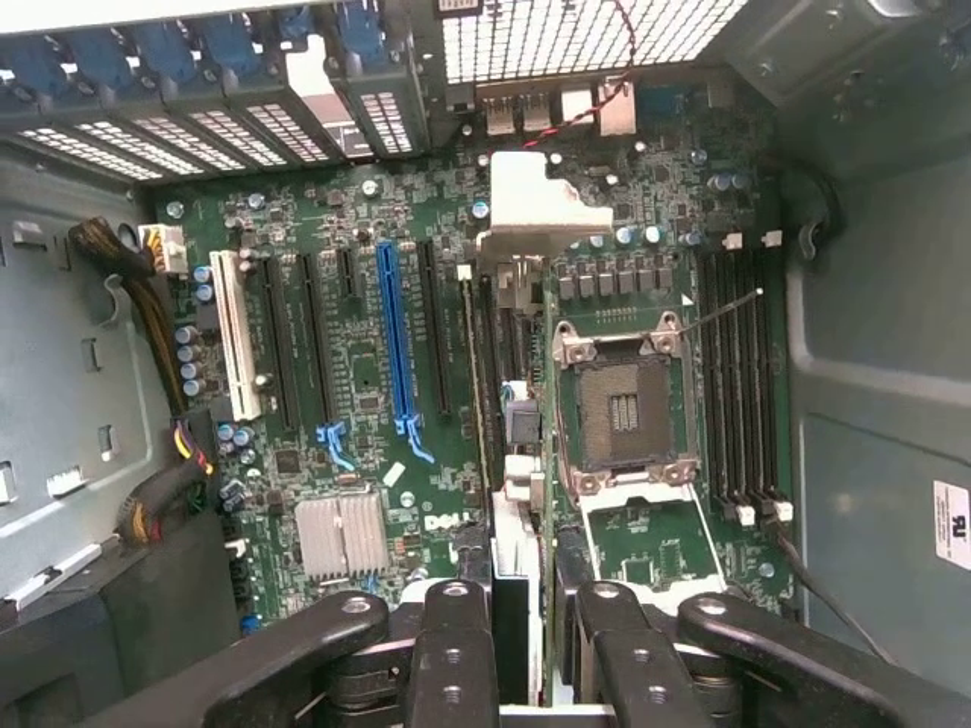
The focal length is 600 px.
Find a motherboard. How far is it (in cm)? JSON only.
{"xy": [392, 382], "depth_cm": 31.0}
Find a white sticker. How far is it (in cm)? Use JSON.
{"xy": [952, 511], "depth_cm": 22.2}
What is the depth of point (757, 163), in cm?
30.9
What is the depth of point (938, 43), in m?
0.20
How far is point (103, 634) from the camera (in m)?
0.21
